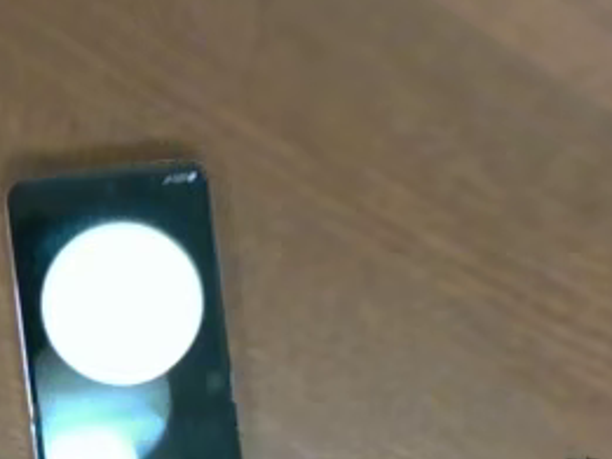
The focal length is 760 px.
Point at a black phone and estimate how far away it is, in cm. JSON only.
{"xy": [109, 228], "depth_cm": 26.8}
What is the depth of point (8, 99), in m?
0.270
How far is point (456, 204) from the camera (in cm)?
30.6
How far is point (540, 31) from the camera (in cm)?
31.8
